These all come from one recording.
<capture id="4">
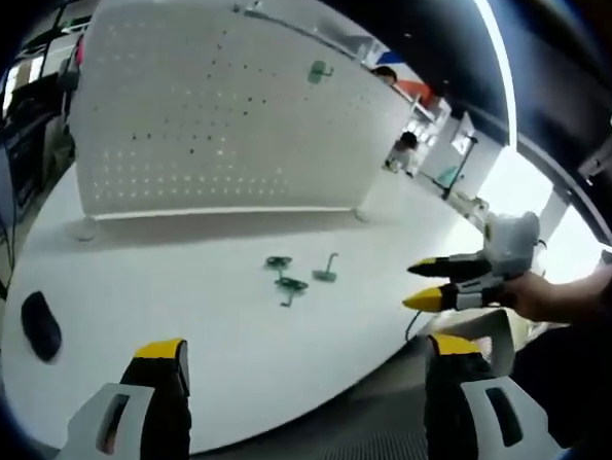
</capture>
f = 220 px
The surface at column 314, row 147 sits 43.6 centimeters from the camera.
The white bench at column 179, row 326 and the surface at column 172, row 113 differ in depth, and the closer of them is the white bench at column 179, row 326.
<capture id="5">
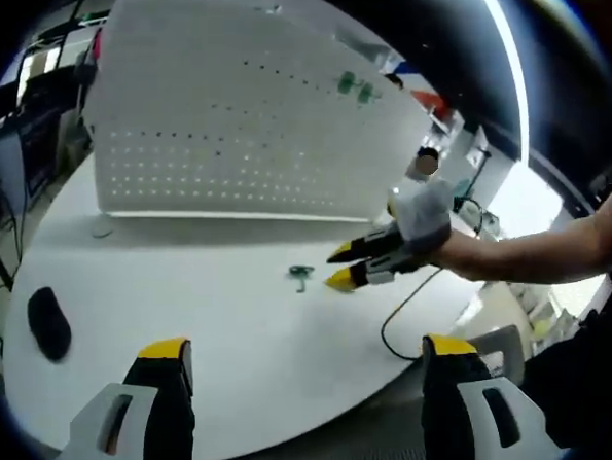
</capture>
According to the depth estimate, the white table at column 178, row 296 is 24.1 centimeters from the camera.
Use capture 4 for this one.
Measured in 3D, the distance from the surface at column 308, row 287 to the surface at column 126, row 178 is 36.0 centimeters.
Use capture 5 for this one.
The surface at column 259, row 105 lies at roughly 29.7 centimeters from the camera.
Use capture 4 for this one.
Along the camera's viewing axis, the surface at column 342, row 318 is 31.9 centimeters out.
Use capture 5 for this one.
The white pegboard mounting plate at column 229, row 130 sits 30.3 centimeters from the camera.
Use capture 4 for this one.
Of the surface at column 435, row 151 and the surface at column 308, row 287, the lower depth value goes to the surface at column 308, row 287.
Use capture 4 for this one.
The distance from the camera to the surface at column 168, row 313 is 22.0 centimeters.
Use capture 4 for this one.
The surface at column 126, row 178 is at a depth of 26.5 centimeters.
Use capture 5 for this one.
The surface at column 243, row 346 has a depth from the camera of 22.6 centimeters.
